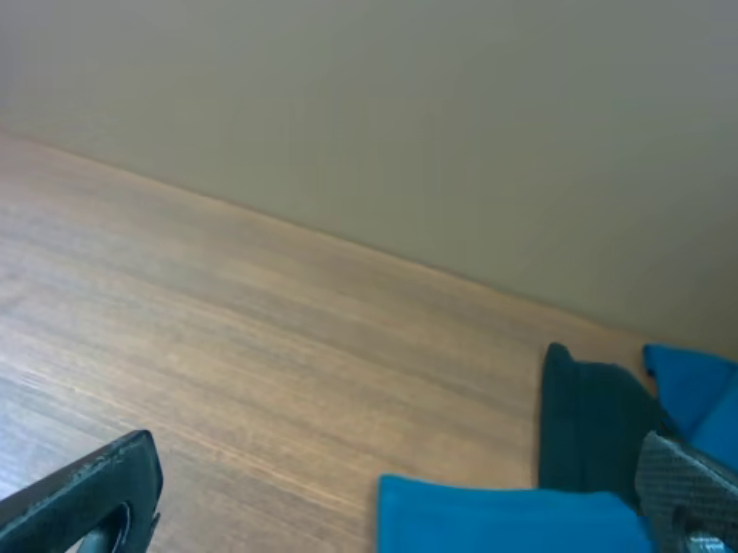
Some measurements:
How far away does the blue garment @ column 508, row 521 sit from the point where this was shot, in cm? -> 29.2 centimetres
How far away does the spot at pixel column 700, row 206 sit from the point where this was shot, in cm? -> 49.6 centimetres
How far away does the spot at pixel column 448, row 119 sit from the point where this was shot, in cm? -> 54.7 centimetres
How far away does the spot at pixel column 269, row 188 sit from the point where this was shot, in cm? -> 66.1 centimetres
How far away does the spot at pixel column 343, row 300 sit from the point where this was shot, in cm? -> 51.7 centimetres
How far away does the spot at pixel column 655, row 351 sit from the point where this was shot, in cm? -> 51.0 centimetres
